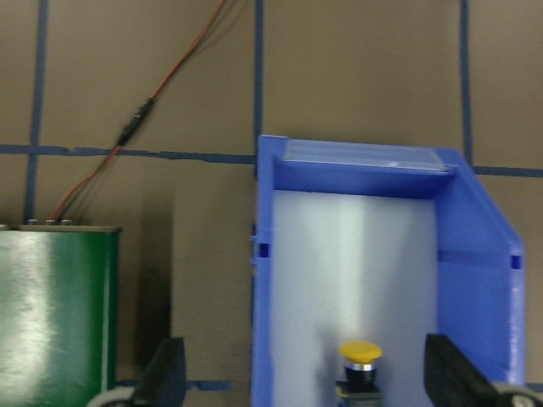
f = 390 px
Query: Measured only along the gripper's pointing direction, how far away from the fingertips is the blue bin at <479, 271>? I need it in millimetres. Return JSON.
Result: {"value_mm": 183}
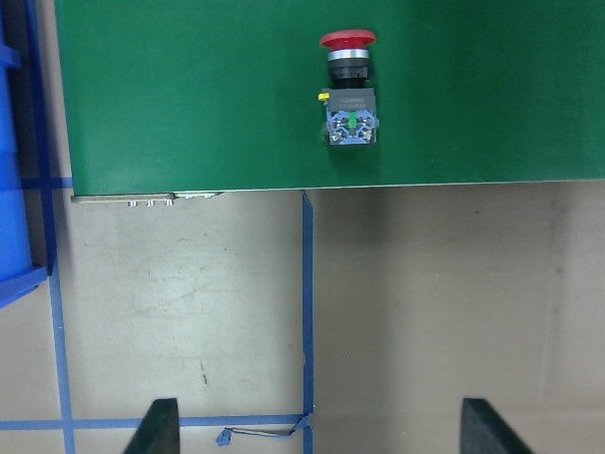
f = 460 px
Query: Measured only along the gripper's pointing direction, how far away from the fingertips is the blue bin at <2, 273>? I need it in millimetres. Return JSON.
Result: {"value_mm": 221}
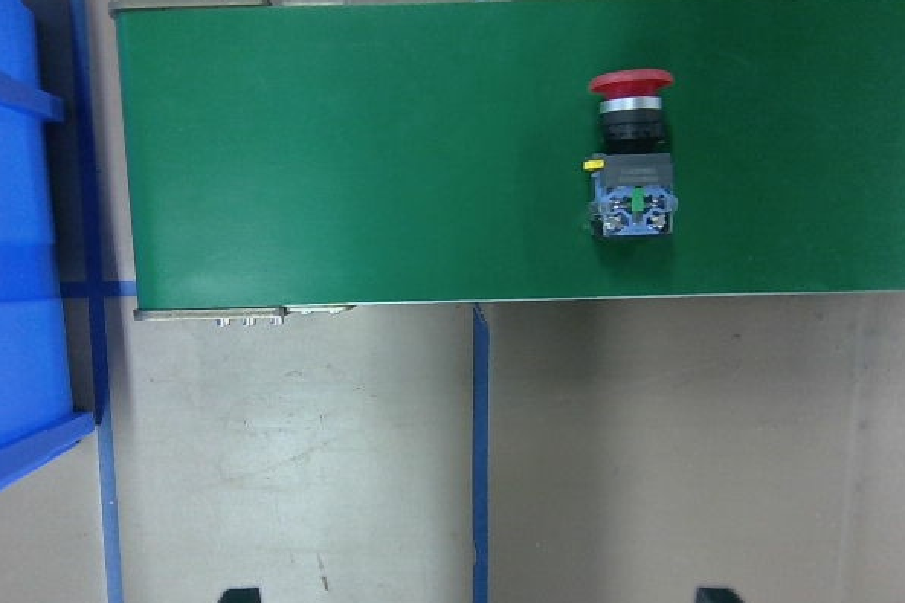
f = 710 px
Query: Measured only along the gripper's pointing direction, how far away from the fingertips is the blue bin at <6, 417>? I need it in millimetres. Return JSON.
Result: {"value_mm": 211}
